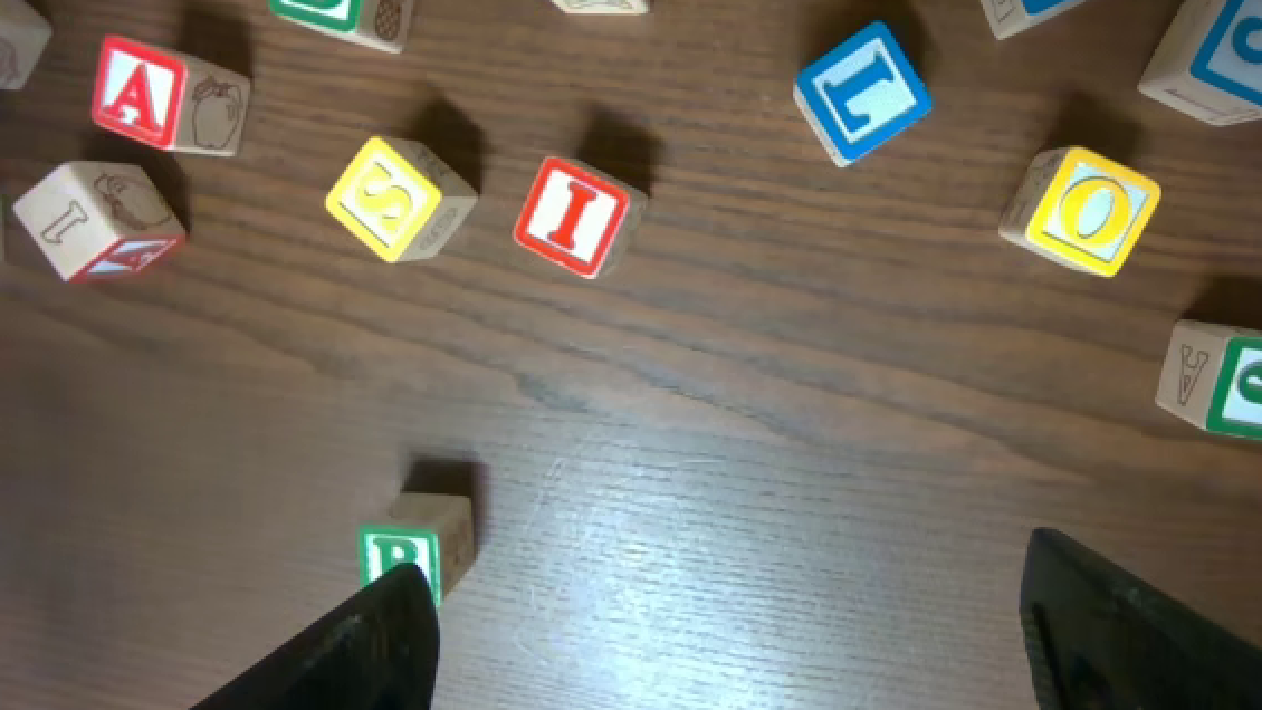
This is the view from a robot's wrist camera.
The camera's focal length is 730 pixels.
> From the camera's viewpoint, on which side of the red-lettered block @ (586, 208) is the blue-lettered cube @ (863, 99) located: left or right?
Right.
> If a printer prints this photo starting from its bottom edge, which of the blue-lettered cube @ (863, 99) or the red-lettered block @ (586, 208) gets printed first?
The red-lettered block.
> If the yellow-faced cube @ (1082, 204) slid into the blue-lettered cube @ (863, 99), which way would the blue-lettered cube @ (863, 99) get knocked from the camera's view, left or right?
Left.
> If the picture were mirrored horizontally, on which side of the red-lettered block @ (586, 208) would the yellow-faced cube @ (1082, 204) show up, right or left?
Left.
